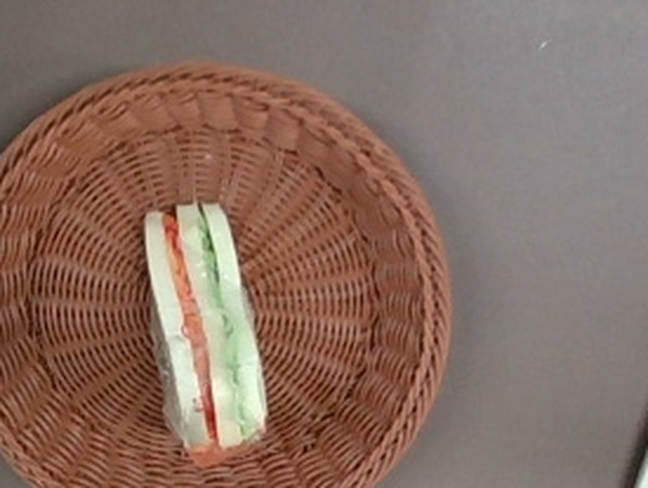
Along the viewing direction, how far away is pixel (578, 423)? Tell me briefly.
0.613 meters.
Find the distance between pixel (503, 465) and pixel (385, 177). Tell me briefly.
Approximately 0.226 meters.
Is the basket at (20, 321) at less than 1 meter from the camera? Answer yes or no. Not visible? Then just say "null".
yes
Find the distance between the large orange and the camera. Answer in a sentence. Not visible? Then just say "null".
null
